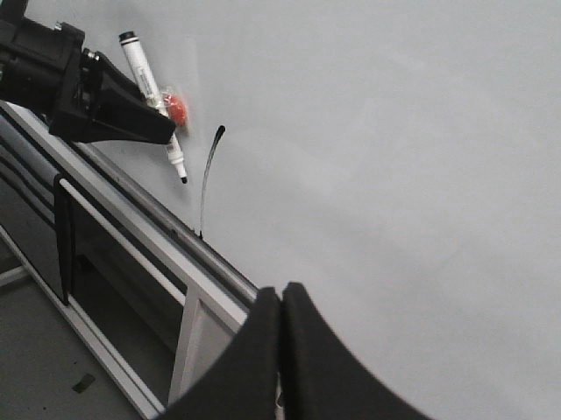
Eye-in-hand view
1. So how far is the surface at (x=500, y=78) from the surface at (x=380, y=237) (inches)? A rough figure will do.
Just about 5 inches.
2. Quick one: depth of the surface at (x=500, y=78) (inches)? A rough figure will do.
The surface at (x=500, y=78) sits about 9 inches away.
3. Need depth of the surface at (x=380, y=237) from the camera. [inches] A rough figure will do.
The surface at (x=380, y=237) sits about 12 inches away.
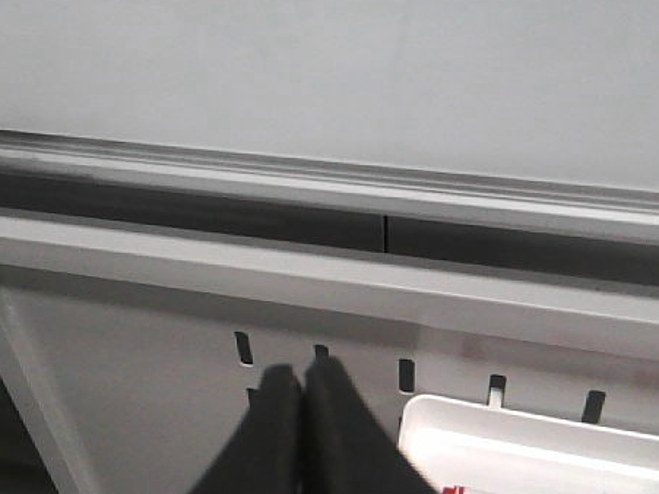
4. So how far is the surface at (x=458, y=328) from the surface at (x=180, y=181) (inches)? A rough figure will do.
Just about 5 inches.
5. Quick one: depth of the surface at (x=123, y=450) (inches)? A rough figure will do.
The surface at (x=123, y=450) sits about 20 inches away.
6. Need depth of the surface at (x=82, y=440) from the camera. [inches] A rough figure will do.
The surface at (x=82, y=440) sits about 19 inches away.
